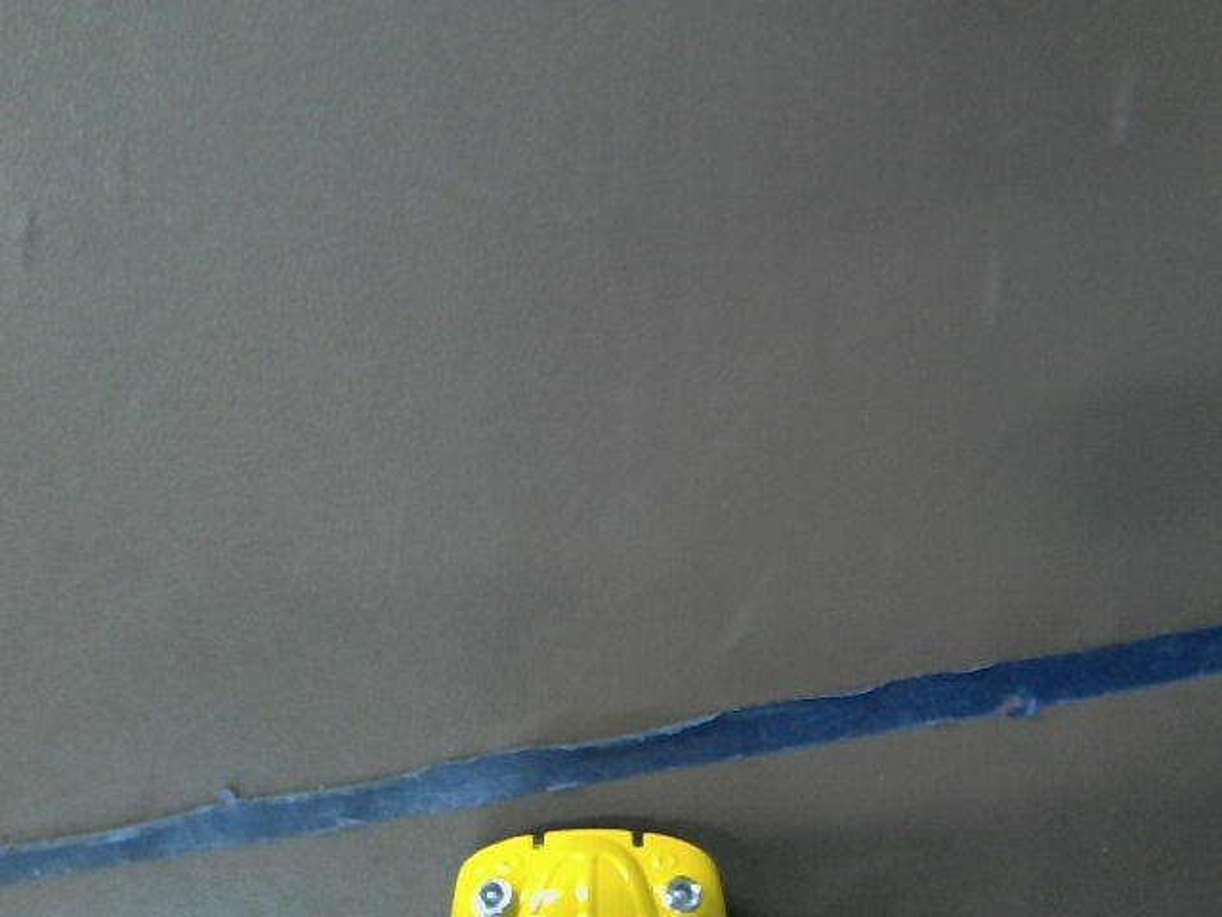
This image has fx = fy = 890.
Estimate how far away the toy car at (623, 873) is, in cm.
15.2
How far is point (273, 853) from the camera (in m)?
0.16
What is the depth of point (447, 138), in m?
0.14
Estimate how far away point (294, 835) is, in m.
0.16
